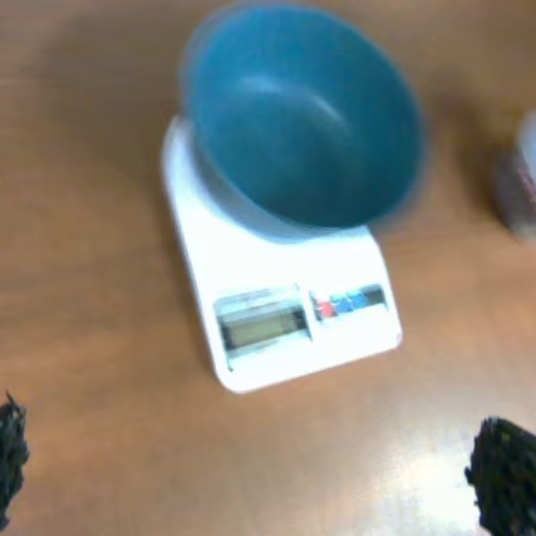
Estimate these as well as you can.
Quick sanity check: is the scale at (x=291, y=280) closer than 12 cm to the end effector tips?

no

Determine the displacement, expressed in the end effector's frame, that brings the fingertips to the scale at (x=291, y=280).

right by 2.5 cm, then down by 9.2 cm, then forward by 24.4 cm

